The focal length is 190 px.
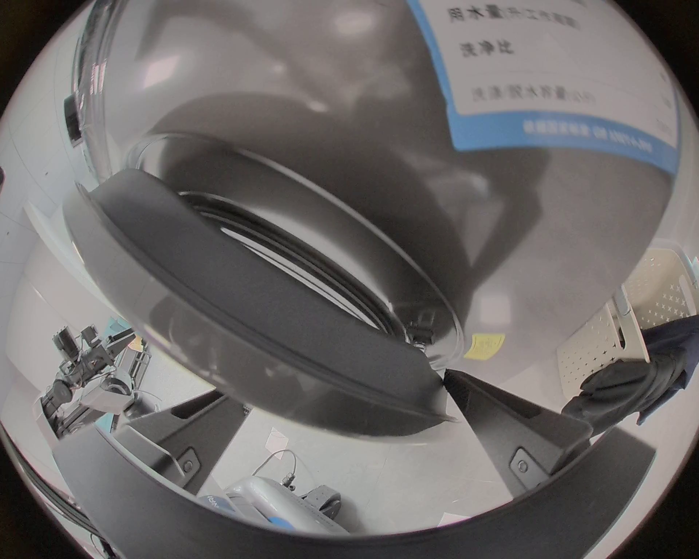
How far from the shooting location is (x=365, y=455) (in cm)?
43.4

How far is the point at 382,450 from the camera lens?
430 mm

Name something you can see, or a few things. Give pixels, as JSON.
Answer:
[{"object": "white perforated laundry basket", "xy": [604, 343]}]
